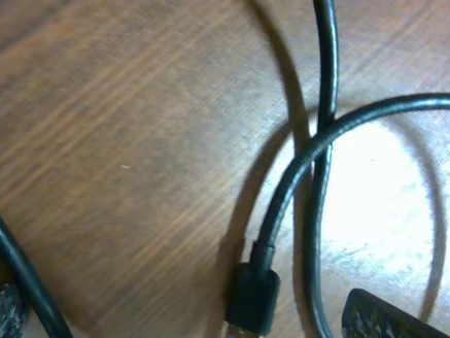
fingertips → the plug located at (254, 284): 0.027 meters.
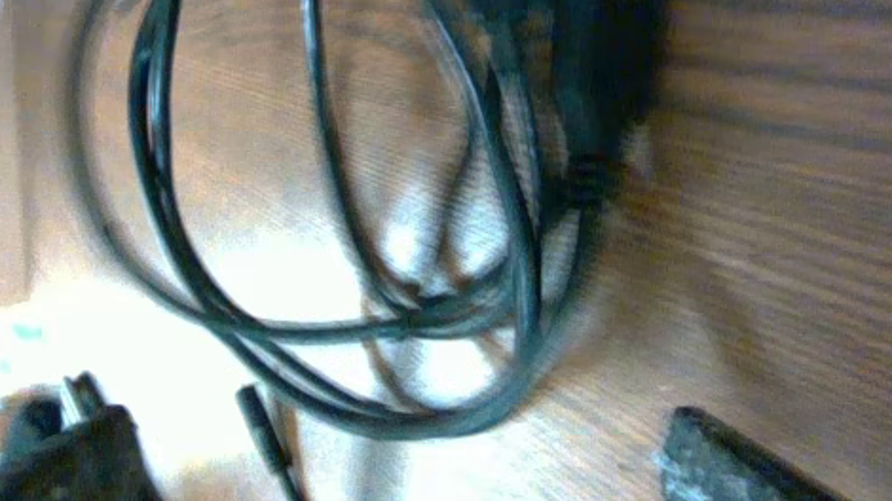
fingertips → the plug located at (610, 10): 0.087 meters.
